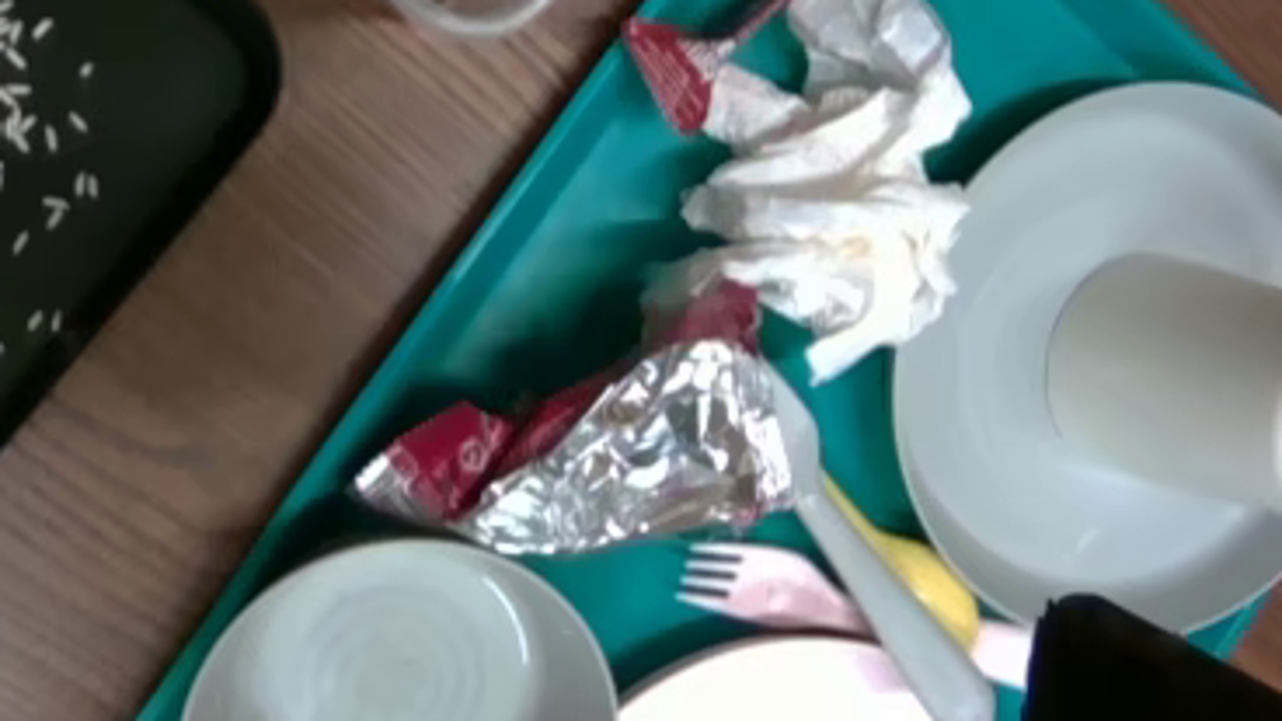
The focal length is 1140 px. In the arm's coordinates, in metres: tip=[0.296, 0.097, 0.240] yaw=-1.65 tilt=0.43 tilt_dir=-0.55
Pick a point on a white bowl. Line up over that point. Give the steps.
White bowl: pixel (402, 691)
Spot straight below the gripper: (322, 284)
Error right in the image ≈ 0.024 m
Error up in the image ≈ -0.126 m
Image right, in the arm's axes = (cos(yaw), sin(yaw)) = (cos(-1.65), sin(-1.65)) = (-0.079, -0.997)
Image up, in the arm's axes = (-sin(yaw), cos(yaw)) = (0.997, -0.079)
Move = error right · image right + error up · image up = 0.024 · (-0.079, -0.997) + (-0.126) · (0.997, -0.079) = (-0.128, -0.014) m
Target = tip + move = (0.296, 0.097) + (-0.128, -0.014) = (0.168, 0.083) m
Distance to move = √((-0.128)² + (-0.014)²) = 0.129 m
Lined up before moving (within 0.02 m)? 0.129 ≥ 0.02, so no
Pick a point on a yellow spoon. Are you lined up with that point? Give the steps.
Yellow spoon: pixel (914, 562)
Spot straight below the gripper: (322, 284)
Error right in the image ≈ 0.186 m
Error up in the image ≈ -0.090 m
Image right, in the arm's axes = (cos(yaw), sin(yaw)) = (cos(-1.65), sin(-1.65)) = (-0.079, -0.997)
Image up, in the arm's axes = (-sin(yaw), cos(yaw)) = (0.997, -0.079)
Move = error right · image right + error up · image up = 0.186 · (-0.079, -0.997) + (-0.090) · (0.997, -0.079) = (-0.104, -0.178) m
Target = tip + move = (0.296, 0.097) + (-0.104, -0.178) = (0.192, -0.081) m
Distance to move = √((-0.104)² + (-0.178)²) = 0.206 m
Lined up (within 0.02 m)? 0.206 ≥ 0.02, so no
